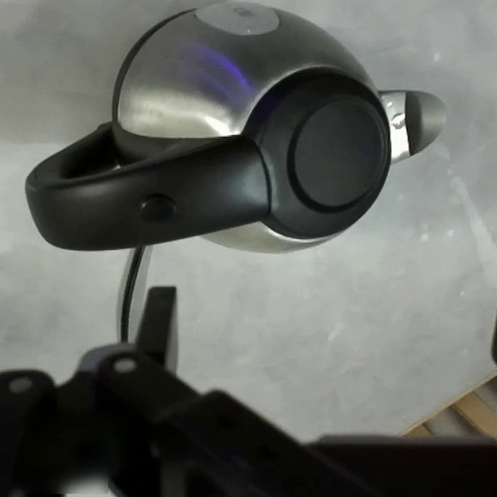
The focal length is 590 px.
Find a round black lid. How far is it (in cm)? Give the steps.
Position in the image: (337, 154)
Endpoints: (305, 73), (338, 232)
Size in pixels = sqrt((338 - 305)^2 + (232 - 73)^2) = 162 px
True size ≈ 8.2 cm
Distance = focal length * true size / size in pixels = 590 * 8.2 / 162 = 29.9 cm
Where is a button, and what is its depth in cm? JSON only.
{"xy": [159, 208], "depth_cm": 26.4}
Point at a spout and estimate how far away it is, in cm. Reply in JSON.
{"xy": [426, 123], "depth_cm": 32.2}
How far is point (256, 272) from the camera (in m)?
0.554
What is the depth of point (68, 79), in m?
0.451
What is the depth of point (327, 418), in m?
0.638
